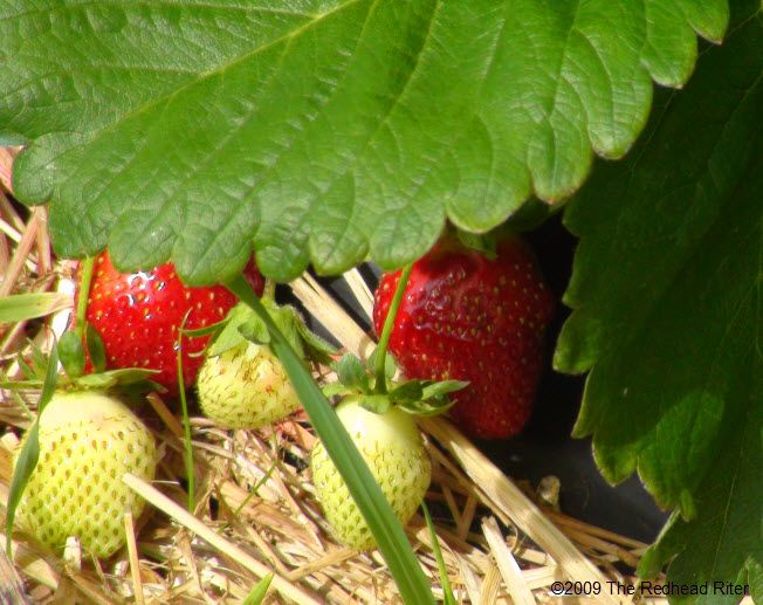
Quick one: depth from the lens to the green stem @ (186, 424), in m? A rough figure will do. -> around 0.30 m
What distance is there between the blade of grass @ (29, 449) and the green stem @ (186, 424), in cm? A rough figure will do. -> around 3 cm
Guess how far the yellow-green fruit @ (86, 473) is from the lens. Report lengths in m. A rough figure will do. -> around 0.31 m
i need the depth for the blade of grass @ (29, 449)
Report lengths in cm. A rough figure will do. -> around 28 cm
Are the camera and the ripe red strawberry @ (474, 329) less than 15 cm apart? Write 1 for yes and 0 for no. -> 0
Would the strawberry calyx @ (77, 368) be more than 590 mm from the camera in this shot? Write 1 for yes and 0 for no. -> 0
